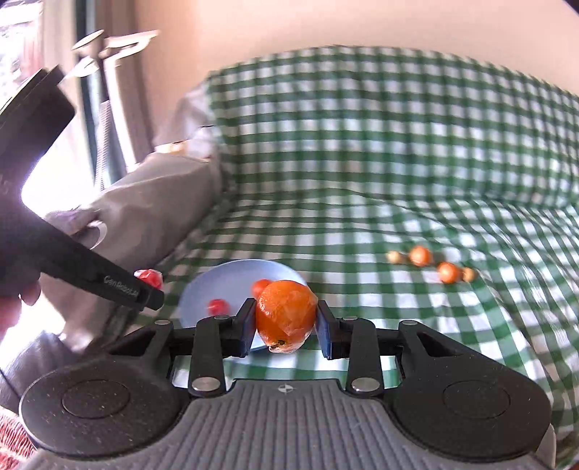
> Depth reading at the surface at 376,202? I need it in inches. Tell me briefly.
It's roughly 26.0 inches from the lens.
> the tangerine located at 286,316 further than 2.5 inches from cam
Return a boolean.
True
